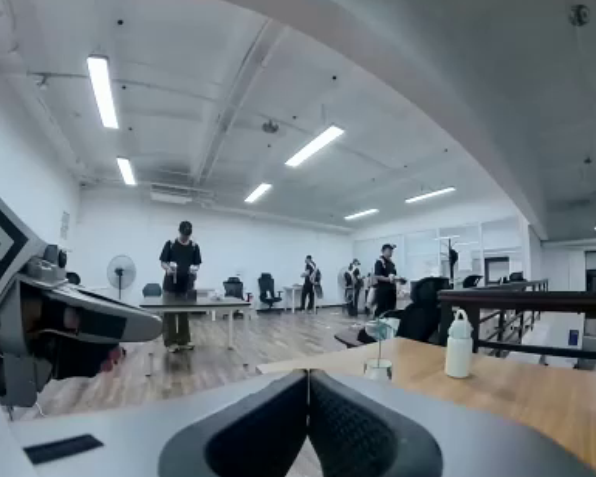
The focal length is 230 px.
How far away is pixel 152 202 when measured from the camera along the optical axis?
17.697 feet

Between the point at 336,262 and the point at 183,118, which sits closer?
the point at 183,118

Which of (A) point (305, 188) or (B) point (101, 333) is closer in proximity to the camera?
(B) point (101, 333)

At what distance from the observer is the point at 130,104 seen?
2831 millimetres

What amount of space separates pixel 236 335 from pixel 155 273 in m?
2.81

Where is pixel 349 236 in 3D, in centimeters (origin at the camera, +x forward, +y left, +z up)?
(714.8, -158.5, 8.0)

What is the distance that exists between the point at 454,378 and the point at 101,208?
687.6 centimetres

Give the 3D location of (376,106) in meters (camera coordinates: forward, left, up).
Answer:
(3.241, -1.183, 2.055)

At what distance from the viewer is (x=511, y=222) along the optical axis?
396.0 centimetres

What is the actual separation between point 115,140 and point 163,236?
2.52 metres

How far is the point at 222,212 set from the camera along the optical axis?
610.4 cm

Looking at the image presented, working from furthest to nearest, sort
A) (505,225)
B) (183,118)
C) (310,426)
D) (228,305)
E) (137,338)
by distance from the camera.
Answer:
1. (505,225)
2. (183,118)
3. (228,305)
4. (137,338)
5. (310,426)

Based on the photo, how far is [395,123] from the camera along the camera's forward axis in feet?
11.76

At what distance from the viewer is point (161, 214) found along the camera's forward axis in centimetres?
545.9

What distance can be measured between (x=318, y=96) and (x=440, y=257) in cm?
440.9

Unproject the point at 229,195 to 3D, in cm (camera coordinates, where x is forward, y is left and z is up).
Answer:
(597.6, 177.2, 111.4)

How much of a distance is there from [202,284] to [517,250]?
24.007 feet

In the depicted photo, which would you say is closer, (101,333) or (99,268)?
(101,333)

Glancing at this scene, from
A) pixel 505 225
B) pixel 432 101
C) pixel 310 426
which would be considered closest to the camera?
pixel 310 426

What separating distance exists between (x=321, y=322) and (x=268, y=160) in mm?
3741

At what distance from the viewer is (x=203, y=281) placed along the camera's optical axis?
220.69 inches

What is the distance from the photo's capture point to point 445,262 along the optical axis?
15.915ft

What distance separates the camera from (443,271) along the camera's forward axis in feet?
15.84
